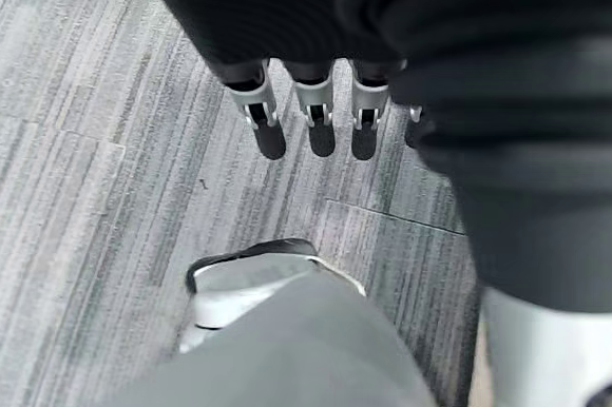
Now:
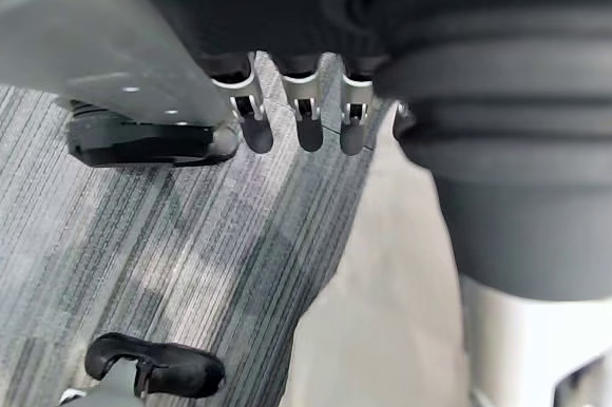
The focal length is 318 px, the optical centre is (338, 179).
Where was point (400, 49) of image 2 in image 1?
on the gripper
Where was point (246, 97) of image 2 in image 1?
on the gripper
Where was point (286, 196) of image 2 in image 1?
[375, 303]
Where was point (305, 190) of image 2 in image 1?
[393, 293]
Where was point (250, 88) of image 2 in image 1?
on the gripper
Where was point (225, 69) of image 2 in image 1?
on the gripper
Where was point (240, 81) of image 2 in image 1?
on the gripper
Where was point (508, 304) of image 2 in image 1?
on the gripper
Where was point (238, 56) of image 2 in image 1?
on the gripper
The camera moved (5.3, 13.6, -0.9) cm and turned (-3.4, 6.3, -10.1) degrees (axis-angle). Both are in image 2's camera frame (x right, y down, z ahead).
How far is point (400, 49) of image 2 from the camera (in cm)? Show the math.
Same point in image 1: it moves with the camera, so can't triangulate
Estimated depth ≈ 5.9 cm
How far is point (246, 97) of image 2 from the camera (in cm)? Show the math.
Same point in image 1: it moves with the camera, so can't triangulate
Estimated depth ≈ 13.4 cm
